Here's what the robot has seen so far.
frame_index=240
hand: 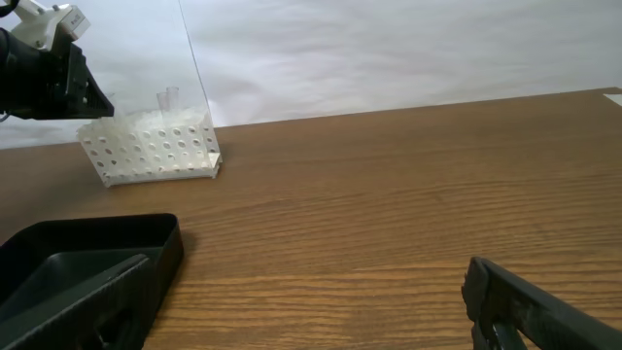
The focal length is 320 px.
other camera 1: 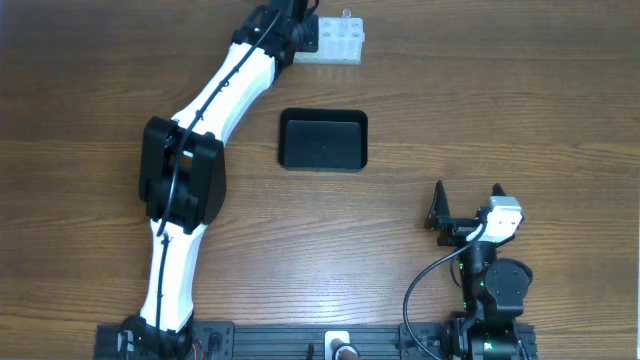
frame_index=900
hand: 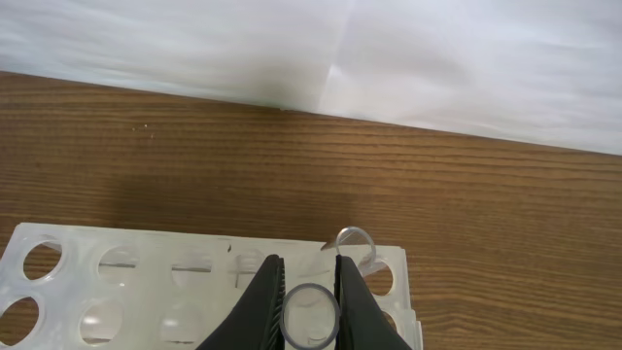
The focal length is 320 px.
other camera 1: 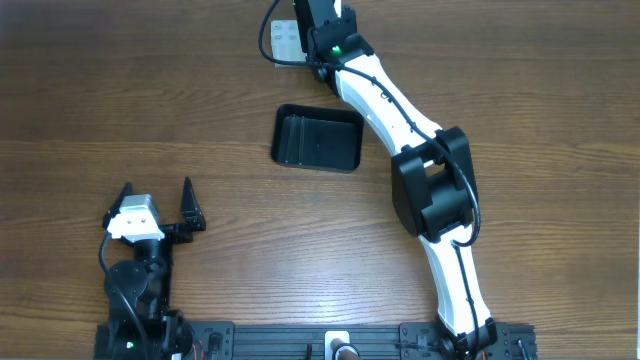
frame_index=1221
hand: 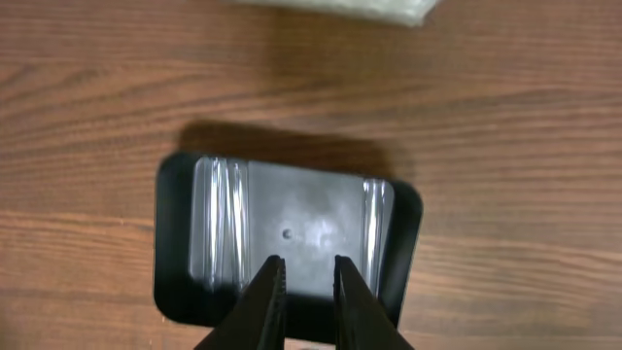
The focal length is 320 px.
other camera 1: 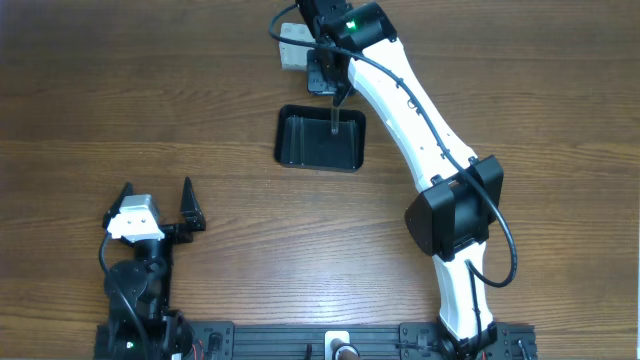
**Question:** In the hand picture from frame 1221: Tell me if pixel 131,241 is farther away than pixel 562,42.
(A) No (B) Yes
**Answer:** B

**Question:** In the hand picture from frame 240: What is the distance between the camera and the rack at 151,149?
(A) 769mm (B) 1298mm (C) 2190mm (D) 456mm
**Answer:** D

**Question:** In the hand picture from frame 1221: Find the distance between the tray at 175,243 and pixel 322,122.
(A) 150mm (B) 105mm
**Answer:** A

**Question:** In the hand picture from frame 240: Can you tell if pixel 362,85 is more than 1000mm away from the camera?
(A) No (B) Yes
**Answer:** A

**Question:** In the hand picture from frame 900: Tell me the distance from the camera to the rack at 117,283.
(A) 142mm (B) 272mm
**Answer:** A

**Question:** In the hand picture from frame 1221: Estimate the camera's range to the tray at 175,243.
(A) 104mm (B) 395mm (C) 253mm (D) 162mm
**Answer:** C

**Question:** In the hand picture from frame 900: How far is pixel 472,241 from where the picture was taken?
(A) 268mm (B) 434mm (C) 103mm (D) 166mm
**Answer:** A

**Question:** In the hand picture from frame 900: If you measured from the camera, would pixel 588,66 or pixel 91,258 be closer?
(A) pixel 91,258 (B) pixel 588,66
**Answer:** A

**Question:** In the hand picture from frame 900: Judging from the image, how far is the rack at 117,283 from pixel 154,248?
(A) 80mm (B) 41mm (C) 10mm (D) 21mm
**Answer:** D

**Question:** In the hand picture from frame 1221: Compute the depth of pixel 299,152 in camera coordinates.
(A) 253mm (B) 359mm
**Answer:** A

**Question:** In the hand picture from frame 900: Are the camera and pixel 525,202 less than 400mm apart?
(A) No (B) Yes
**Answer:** B

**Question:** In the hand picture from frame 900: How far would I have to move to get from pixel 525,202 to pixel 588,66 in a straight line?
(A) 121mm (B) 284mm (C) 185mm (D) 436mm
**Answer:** A

